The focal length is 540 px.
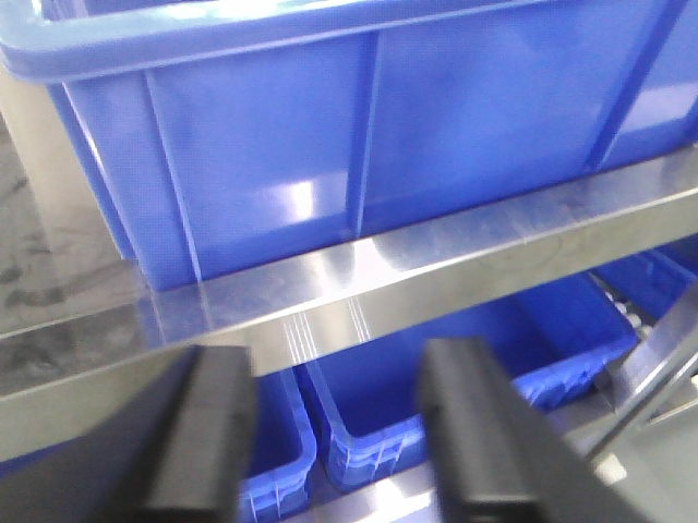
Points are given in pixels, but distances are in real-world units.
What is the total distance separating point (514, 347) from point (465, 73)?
0.684m

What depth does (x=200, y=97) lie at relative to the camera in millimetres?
230

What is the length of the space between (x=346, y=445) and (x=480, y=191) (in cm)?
36.0

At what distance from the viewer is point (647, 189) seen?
37.6cm

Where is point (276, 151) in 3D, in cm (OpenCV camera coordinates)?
(-3.1, -4.2, 26.8)

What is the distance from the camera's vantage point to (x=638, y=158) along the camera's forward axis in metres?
0.408

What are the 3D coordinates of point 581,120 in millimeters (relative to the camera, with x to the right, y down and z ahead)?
(156, -75, 347)

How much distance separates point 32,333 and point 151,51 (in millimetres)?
161

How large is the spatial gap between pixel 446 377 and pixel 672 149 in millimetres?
412

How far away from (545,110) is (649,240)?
0.483 ft

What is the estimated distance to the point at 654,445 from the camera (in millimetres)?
1163

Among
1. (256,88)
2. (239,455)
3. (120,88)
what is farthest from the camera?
(256,88)

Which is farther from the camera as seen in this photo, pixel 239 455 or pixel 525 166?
pixel 525 166

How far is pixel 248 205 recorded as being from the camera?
11.24 inches

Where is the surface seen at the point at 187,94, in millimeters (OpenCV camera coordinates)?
(-63, -60, 226)

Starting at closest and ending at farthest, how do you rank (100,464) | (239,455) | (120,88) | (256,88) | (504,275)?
(100,464)
(239,455)
(120,88)
(256,88)
(504,275)

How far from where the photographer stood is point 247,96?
0.784 feet

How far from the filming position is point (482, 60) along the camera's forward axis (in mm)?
277

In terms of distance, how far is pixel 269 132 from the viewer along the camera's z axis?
0.847ft

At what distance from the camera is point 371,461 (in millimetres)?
634

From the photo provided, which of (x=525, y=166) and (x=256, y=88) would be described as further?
(x=525, y=166)

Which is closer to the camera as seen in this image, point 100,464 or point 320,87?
point 100,464

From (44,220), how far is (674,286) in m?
0.728
